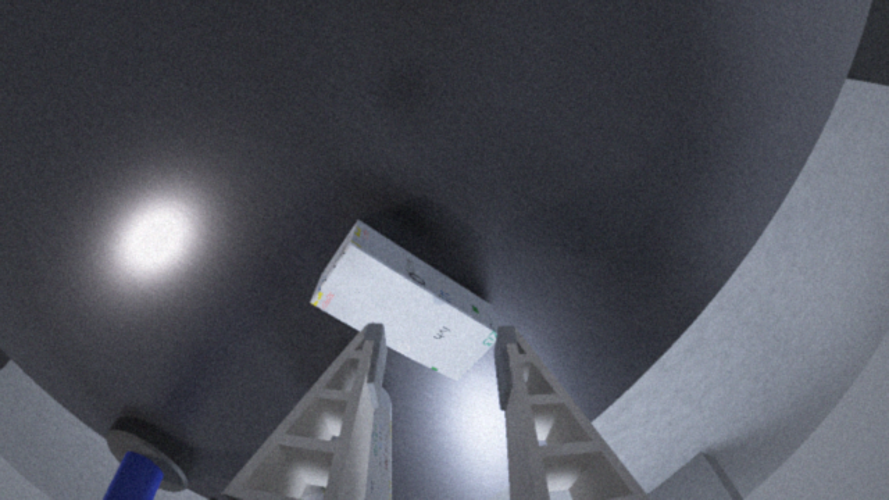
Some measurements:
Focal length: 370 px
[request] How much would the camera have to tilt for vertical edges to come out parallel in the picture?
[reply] 66°
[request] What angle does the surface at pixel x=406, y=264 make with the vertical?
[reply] 0°
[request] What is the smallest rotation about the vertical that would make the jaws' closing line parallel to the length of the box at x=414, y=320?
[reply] 36°
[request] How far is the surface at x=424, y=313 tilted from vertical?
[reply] 90°
